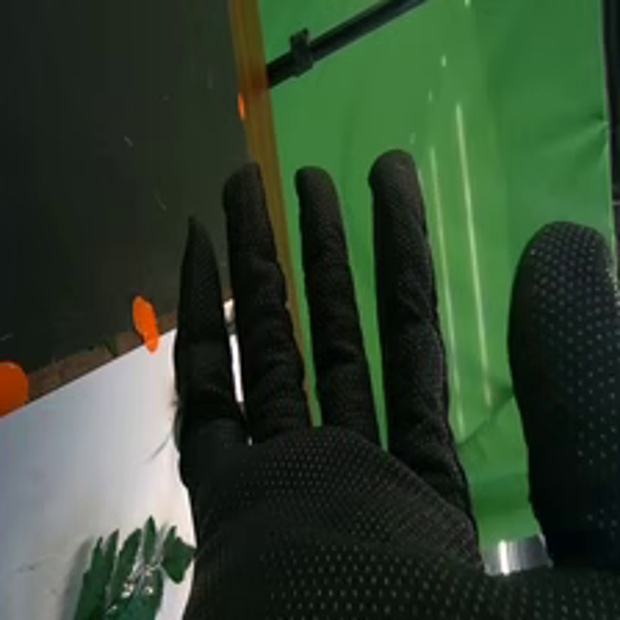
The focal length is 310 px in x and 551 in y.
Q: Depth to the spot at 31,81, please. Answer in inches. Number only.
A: 5.6
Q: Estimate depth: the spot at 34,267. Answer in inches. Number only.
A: 5.3
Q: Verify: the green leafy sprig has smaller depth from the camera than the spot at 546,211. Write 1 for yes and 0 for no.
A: 1
